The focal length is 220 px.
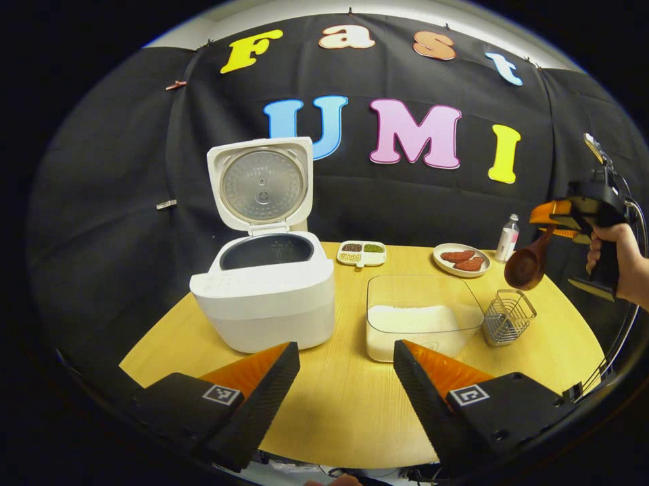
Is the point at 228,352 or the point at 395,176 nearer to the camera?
the point at 228,352

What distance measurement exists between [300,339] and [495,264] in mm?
690

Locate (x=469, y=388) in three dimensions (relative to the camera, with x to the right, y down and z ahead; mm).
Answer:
(62, 74, 57)

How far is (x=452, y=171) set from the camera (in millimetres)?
658

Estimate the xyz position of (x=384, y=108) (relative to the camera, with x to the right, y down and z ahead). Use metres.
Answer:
(0.201, -0.555, 0.614)

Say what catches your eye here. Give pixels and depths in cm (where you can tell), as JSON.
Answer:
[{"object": "small bottle", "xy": [507, 237], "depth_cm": 52.4}, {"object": "white rice cooker", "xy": [263, 296], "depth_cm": 27.0}, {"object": "wire chopstick holder", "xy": [507, 316]}, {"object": "wooden table", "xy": [342, 412]}]

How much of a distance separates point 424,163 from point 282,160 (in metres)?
0.52

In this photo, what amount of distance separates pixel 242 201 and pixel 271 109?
20.78 inches

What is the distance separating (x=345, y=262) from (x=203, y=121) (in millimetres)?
910

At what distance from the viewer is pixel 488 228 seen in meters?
0.70

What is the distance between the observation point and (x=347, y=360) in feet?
1.09

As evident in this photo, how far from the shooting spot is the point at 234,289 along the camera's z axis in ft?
0.89

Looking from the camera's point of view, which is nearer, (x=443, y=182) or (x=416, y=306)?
(x=416, y=306)

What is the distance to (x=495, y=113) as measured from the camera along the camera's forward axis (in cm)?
48.4

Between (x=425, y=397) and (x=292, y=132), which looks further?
(x=292, y=132)

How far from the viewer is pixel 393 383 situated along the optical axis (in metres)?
0.27

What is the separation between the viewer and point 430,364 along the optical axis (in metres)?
0.09

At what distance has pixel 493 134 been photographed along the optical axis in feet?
1.76
